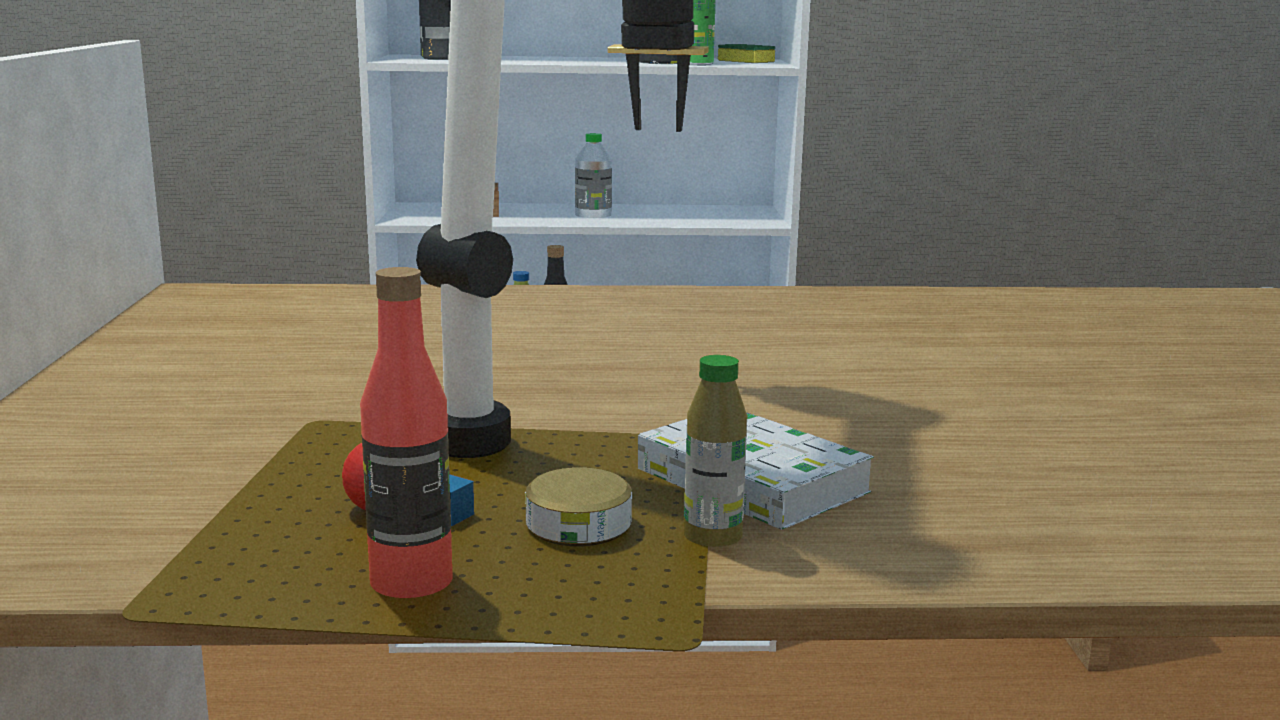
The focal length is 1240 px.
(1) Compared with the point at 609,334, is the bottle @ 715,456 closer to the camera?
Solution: Yes.
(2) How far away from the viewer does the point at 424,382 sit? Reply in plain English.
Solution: Judging by eye, the point at 424,382 is 0.85 m from the camera.
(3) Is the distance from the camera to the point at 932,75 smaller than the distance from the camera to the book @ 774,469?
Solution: No.
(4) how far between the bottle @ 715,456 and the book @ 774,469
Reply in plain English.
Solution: The actual distance between the bottle @ 715,456 and the book @ 774,469 is close to 0.11 m.
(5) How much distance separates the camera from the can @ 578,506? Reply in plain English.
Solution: The can @ 578,506 appears at a camera distance of 0.95 m.
